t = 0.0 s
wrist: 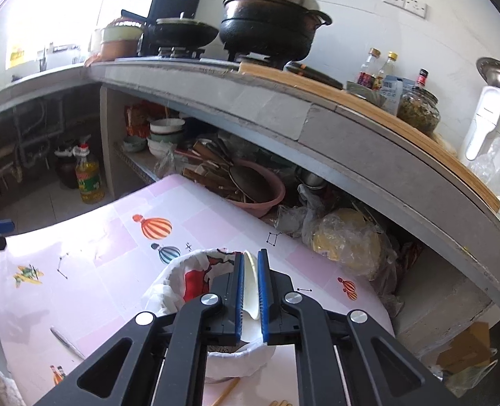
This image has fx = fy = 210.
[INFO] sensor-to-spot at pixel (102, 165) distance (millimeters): 1079
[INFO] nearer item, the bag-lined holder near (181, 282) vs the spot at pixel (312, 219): bag-lined holder near (181, 282)
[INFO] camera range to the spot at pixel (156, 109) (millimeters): 973
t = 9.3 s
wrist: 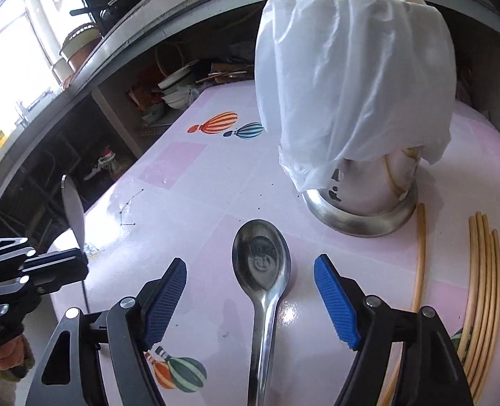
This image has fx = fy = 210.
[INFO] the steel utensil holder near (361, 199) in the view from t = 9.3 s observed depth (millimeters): 146
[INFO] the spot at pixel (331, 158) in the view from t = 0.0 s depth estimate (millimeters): 251
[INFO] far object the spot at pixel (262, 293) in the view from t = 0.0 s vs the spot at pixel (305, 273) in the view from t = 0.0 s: spot at pixel (305, 273) in the view from t = 0.0 s
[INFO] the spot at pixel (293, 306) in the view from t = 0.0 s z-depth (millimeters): 72
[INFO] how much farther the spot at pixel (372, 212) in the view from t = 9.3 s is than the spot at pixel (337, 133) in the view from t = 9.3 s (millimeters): 58
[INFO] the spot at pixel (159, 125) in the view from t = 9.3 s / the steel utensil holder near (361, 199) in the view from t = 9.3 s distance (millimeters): 834
